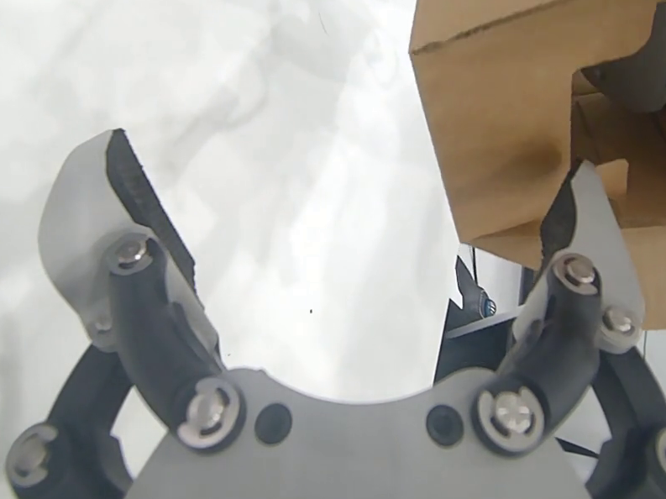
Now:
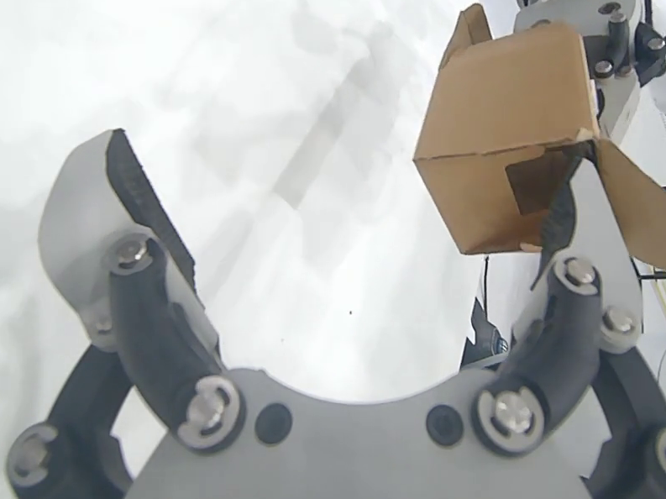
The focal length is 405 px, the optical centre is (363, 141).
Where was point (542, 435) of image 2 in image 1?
on the gripper
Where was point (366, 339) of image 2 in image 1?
[330, 337]
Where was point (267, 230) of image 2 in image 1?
[197, 234]
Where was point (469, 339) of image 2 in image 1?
[457, 305]
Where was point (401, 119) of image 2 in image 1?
[358, 90]
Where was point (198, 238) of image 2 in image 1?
hidden
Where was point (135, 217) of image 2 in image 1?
on the gripper
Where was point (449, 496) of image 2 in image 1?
on the gripper
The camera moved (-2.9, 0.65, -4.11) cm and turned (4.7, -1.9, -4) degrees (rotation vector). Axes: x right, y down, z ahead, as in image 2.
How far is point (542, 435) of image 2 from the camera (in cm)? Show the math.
Match in image 1: it moves with the camera, so can't triangulate
Depth by eye ~ 5.4 cm
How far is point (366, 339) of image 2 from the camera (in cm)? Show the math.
Match in image 1: (330, 337)
Lens distortion: small
Corrected for the turn = (330, 337) rotated by (-4.7, 1.9, 4) degrees = (327, 377)
Disparity in x = 327 - 366 = -39 px
Pixels from centre = 327 - 363 = -36 px
Depth = (focal length * move right - pixels from centre * move ahead) / disparity = (405 * (-2.9) - (-36) * (-4.11)) / (-39) = (-1174.5 - 147.96) / (-39) = -1322.46 / (-39) = 33.9 cm
